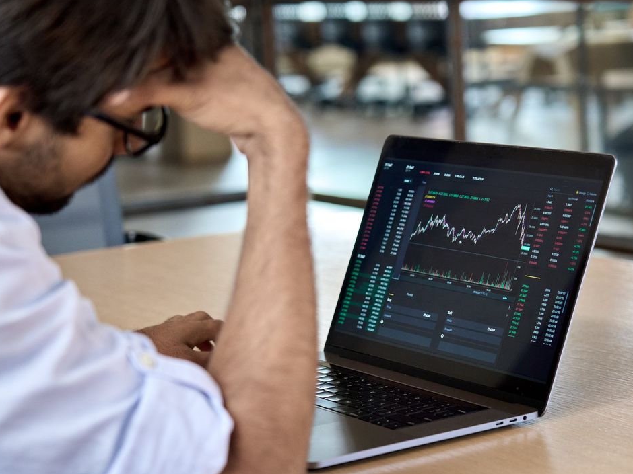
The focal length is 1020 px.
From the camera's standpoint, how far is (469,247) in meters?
1.19

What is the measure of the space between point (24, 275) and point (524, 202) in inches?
25.3

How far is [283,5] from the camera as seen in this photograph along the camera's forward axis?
4.70 metres

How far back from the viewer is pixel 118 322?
1.52 metres

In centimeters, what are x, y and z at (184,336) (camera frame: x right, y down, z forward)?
(-15, 11, 115)

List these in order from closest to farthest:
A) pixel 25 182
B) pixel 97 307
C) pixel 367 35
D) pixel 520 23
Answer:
1. pixel 25 182
2. pixel 97 307
3. pixel 520 23
4. pixel 367 35

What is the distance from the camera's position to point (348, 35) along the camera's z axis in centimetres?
597

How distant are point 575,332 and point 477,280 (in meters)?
0.29

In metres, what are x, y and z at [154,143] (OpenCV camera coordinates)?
(-0.15, -0.08, 0.92)

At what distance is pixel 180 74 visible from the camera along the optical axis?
0.84m

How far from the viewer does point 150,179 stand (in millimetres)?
5836

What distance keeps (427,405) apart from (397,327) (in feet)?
0.49

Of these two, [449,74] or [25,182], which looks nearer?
[25,182]

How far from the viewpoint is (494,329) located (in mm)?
1135

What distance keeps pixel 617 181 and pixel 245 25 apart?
73.1 inches

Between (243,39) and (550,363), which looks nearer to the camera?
(550,363)

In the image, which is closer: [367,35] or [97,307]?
[97,307]

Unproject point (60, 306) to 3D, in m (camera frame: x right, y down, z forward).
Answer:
(-0.18, 0.05, 0.72)

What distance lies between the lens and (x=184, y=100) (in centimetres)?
87

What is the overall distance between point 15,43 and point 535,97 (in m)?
3.64

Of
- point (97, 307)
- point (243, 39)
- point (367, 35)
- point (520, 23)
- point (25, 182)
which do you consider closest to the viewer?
point (25, 182)

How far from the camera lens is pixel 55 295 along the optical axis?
720 mm

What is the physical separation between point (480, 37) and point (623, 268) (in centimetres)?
252
